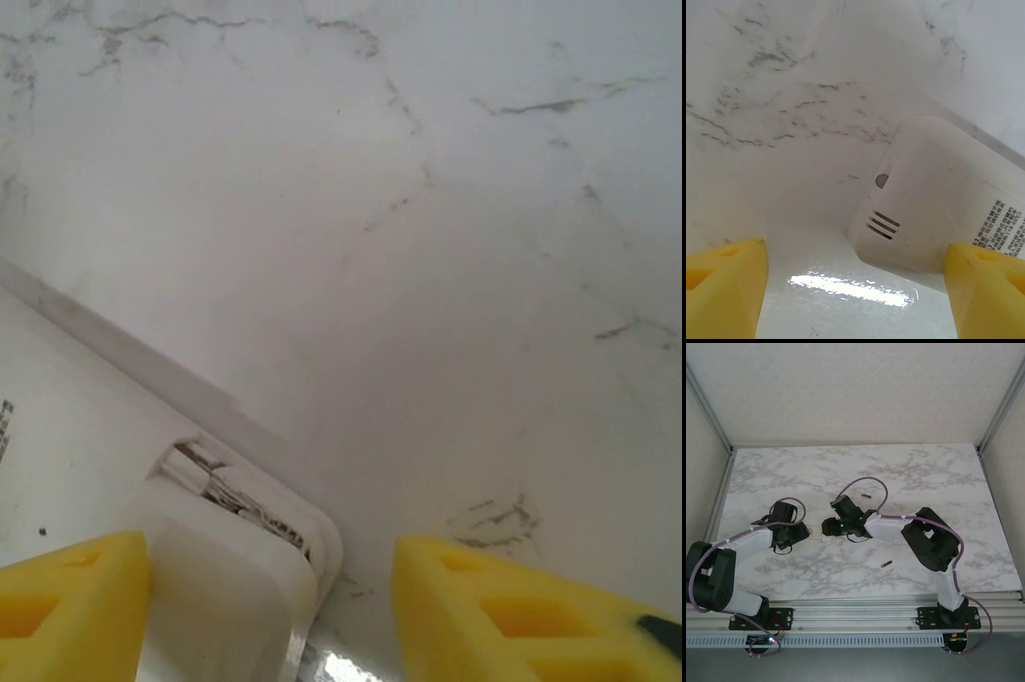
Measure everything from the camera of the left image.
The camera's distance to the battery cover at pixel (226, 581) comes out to 8.9cm.
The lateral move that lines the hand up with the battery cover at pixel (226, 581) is 0.7cm to the left.
